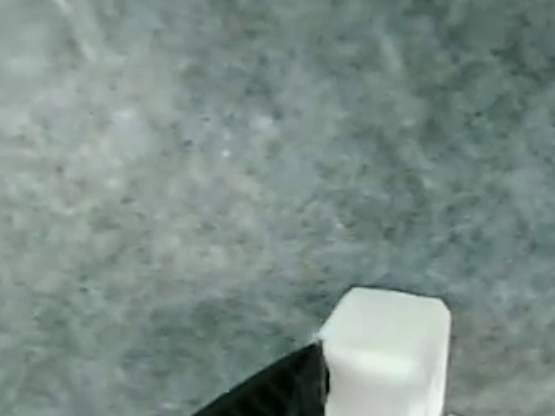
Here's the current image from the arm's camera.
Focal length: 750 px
Question: What is the true 3D distance from point (102, 134) to point (183, 324)? Report lengths in mm.
Answer: Estimated: 39 millimeters.

Question: Point (440, 248) is how far from the camera? Report lengths in mm.
Answer: About 134 millimeters from the camera.

Question: I want to know how far point (132, 47) is from the camera. Report lengths in mm.
Answer: I'd estimate 124 millimeters.

Question: Give an estimate of the distance between point (512, 304) and point (132, 47). Report lengths in mm.
Answer: The distance is about 80 millimeters.

Question: What is the depth value of point (121, 413)? Report lengths in mm.
Answer: 155 millimeters, roughly.

Question: depth of point (512, 304)
Report lengths in mm.
Answer: About 137 millimeters.

